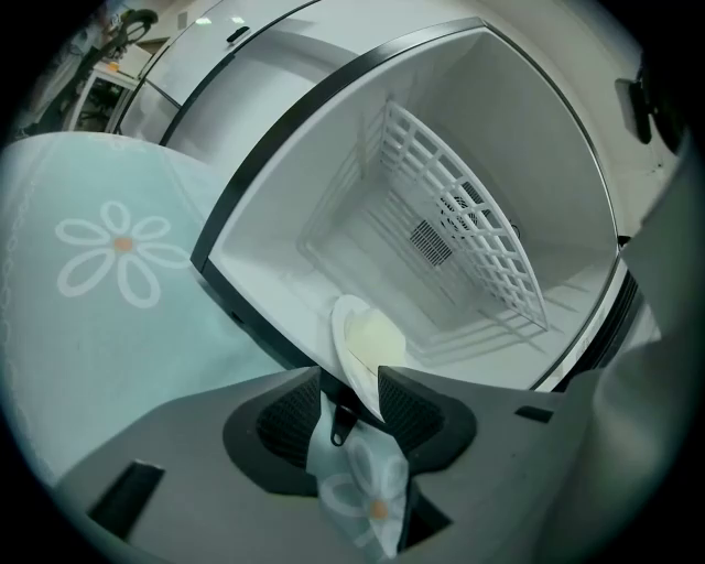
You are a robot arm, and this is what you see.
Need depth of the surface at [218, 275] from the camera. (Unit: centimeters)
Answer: 10.6 centimeters
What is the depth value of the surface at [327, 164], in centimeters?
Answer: 12.8 centimeters
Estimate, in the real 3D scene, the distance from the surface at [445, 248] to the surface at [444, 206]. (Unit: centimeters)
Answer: 10.6 centimeters
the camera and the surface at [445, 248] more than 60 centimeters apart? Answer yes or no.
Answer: no
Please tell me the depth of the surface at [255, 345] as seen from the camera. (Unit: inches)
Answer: 5.2 inches
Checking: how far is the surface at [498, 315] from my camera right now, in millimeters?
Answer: 227 millimeters
